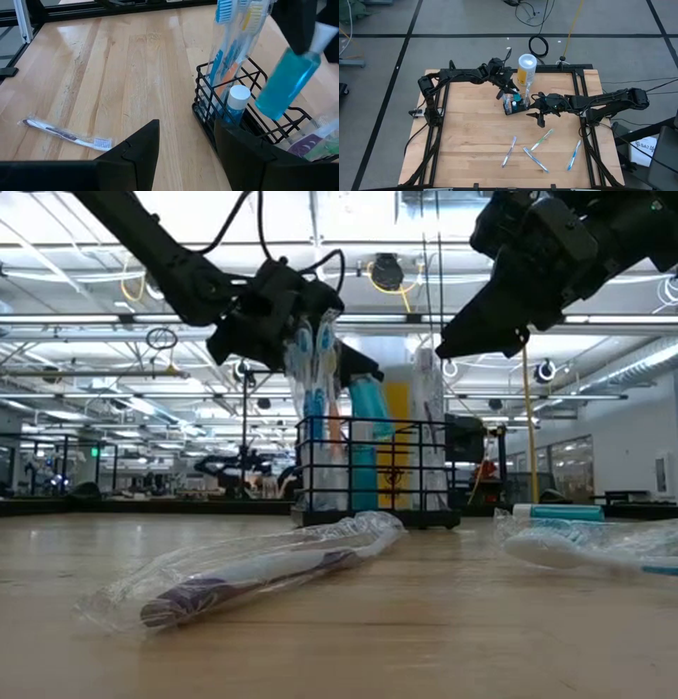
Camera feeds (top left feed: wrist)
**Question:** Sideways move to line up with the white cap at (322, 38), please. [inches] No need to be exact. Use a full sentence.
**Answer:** Centering the tool tip on the white cap at (322, 38) calls for a sideways translation of 4 inches right.

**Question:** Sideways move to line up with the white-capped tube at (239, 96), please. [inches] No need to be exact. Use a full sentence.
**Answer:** Centering the tool tip on the white-capped tube at (239, 96) calls for a sideways translation of 3 inches right.

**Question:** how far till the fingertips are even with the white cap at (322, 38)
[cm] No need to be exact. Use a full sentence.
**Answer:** Measured along the approach axis, the fingertips are short of the white cap at (322, 38) by 5 centimetres.

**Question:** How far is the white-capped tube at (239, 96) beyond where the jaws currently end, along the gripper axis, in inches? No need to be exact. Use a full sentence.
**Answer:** The remaining forward travel before the fingers are even with the white-capped tube at (239, 96) is 3 inches.

